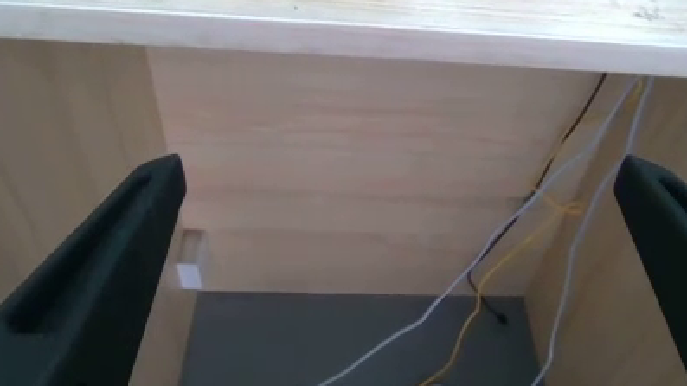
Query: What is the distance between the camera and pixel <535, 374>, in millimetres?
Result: I'd estimate 1169 millimetres.
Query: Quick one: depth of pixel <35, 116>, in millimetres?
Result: It's 524 millimetres away.
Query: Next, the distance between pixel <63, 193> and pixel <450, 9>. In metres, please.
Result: It's about 0.445 metres.
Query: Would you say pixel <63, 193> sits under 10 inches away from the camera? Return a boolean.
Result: false
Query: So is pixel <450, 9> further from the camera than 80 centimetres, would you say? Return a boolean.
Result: false
